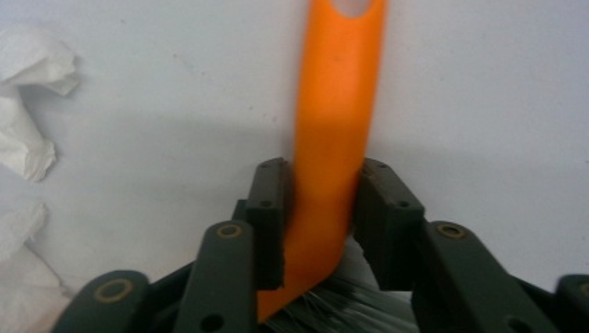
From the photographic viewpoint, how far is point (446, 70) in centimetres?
10.5

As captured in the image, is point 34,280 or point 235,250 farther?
point 34,280

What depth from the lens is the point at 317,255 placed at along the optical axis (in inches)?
3.54

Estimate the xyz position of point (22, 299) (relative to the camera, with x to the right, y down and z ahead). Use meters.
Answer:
(-0.101, 0.050, 0.112)

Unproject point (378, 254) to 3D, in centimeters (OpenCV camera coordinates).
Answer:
(2.1, 2.2, 7.5)

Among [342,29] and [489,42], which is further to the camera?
[489,42]

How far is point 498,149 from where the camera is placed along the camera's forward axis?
0.353 ft

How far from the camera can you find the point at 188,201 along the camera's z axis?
11.0 centimetres

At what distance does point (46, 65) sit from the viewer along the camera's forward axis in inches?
3.79

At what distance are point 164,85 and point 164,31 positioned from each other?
0.02 m

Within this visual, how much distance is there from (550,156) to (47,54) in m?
0.17

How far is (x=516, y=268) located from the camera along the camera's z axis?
0.11 meters

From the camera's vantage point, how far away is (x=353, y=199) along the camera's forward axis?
8.9 cm

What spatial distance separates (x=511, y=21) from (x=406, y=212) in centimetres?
8.5

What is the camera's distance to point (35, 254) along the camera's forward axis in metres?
0.11

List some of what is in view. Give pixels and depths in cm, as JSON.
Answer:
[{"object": "brush", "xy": [334, 125], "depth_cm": 8.2}]

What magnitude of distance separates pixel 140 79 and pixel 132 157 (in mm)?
28
